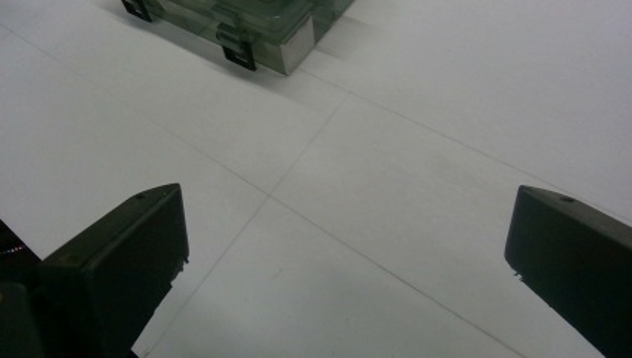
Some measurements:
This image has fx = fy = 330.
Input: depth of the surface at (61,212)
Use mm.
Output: 210 mm.
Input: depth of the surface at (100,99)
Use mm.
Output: 250 mm.
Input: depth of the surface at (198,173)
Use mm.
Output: 213 mm.
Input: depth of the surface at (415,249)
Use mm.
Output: 178 mm.
